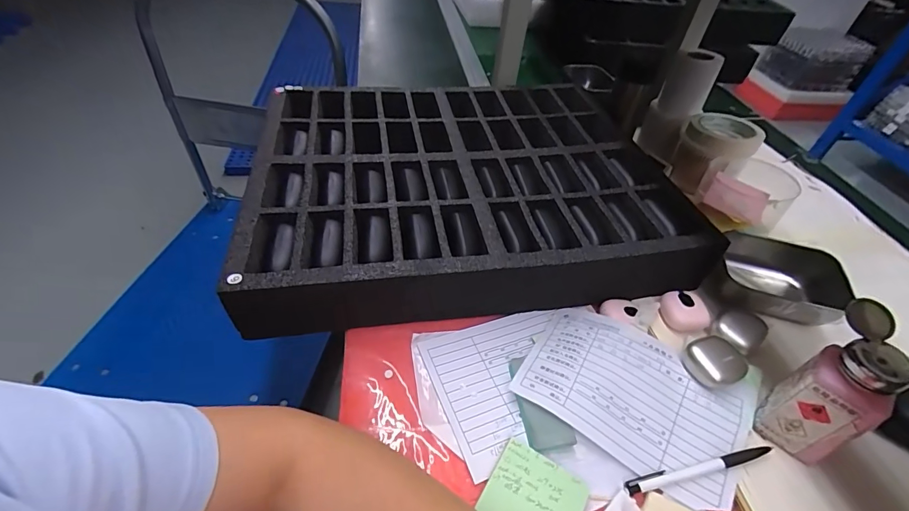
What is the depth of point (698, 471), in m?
0.361
